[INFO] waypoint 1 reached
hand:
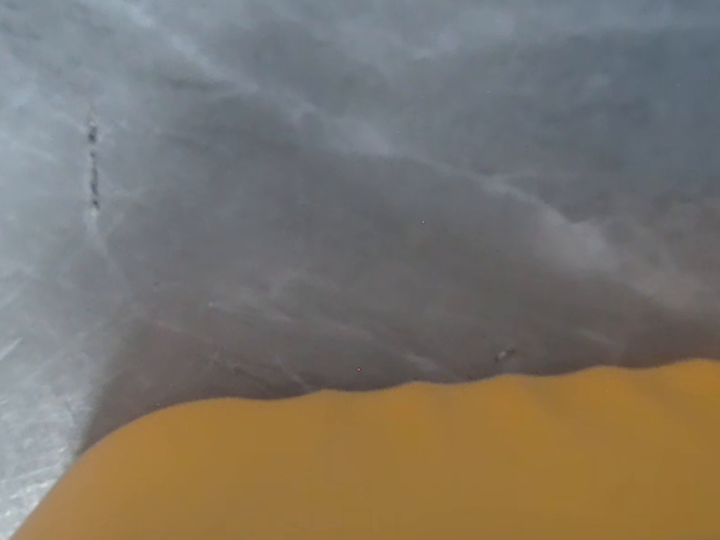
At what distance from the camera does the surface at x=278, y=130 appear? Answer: around 10.1 cm
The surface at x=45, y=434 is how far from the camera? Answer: around 11.0 cm
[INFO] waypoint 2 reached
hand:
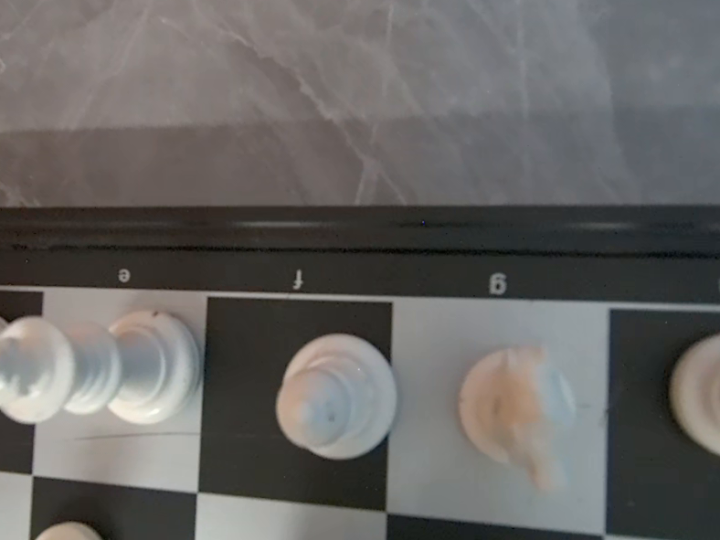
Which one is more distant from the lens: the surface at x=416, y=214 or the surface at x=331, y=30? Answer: the surface at x=331, y=30
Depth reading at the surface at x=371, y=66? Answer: around 13.8 cm
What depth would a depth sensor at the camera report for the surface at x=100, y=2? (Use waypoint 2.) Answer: around 14.8 cm
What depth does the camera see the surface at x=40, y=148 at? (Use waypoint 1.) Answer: around 9.8 cm
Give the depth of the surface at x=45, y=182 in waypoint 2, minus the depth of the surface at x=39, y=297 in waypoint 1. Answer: 4.1 cm
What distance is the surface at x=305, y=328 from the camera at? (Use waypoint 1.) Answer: around 10.9 cm
